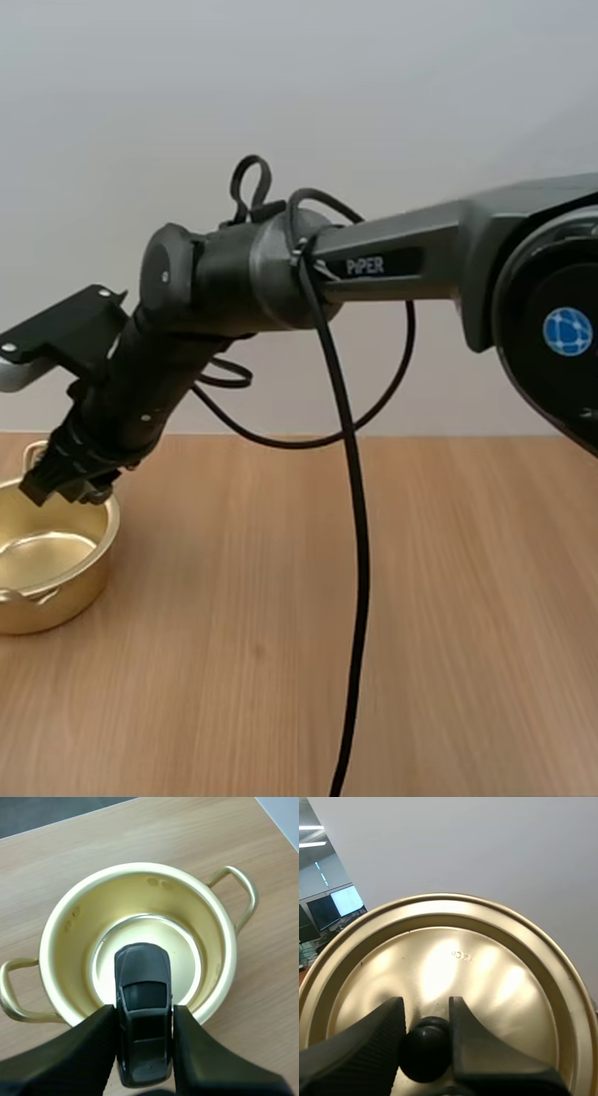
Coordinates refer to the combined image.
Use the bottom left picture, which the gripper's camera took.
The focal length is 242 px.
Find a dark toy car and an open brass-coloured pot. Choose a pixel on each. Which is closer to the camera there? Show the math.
Dark toy car: at (144, 1015), depth ≈ 10.4 cm
Open brass-coloured pot: at (139, 878), depth ≈ 23.2 cm
Depths: 10.4 < 23.2
Closer: dark toy car
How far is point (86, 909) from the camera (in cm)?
23.1
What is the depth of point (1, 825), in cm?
125.5
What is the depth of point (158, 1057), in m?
0.110
